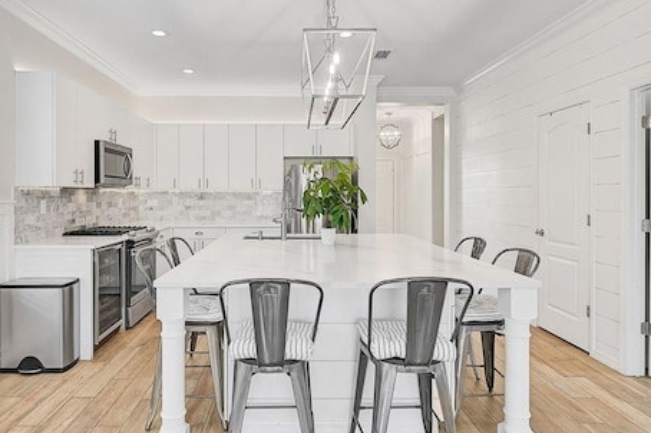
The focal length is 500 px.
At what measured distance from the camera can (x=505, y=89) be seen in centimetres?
554

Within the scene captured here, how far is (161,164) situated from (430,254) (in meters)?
4.40

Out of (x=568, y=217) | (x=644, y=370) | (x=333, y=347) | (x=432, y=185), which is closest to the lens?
(x=333, y=347)

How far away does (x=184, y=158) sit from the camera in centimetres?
645

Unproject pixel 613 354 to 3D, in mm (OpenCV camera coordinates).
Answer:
(2085, 1002, 3863)

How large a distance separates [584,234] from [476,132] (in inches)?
100

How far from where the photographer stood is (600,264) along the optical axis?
4018 millimetres

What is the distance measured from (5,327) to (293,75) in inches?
157

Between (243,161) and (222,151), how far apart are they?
0.96 ft

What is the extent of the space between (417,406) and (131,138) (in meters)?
4.32

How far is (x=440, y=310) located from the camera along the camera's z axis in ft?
6.85

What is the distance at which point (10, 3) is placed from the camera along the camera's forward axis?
3430mm

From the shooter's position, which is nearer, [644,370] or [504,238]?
[644,370]

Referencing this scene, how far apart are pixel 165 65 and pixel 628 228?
4.63 metres

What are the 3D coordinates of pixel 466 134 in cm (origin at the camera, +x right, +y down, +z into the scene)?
(186, -110, 676)

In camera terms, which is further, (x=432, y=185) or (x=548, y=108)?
(x=432, y=185)

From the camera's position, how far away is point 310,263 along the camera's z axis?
9.03 ft

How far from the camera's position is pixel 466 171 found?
6822 mm

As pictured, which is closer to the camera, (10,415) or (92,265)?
(10,415)

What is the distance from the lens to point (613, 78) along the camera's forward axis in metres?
3.81

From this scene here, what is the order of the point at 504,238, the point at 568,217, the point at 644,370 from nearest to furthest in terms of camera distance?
1. the point at 644,370
2. the point at 568,217
3. the point at 504,238

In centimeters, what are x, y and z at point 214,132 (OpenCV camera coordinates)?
(-146, -110, 645)

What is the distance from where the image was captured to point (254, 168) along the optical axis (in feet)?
21.3
